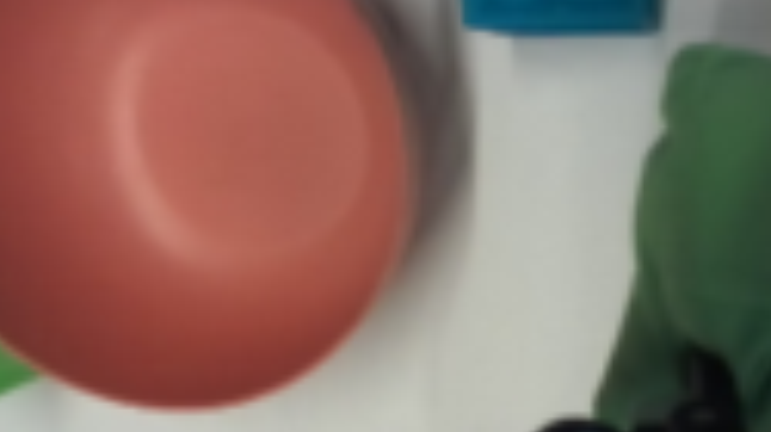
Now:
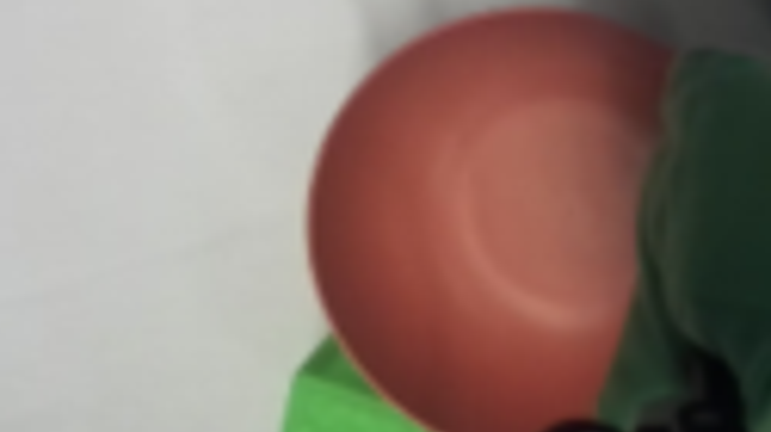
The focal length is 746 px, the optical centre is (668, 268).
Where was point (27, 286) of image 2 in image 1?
out of view
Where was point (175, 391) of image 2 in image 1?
out of view
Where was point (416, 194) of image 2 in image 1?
[77, 73]
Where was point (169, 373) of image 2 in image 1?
out of view
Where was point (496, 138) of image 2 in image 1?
[189, 40]
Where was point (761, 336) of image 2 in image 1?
moved
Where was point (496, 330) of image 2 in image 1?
[146, 251]
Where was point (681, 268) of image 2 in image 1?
moved
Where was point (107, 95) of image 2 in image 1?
out of view
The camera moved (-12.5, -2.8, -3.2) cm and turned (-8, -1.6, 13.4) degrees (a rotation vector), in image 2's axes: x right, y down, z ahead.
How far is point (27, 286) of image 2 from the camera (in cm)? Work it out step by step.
Same point in image 1: out of view, so can't triangulate
Estimated depth ≈ 35.0 cm
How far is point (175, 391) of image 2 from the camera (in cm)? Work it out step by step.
Same point in image 1: out of view, so can't triangulate
Estimated depth ≈ 37.0 cm
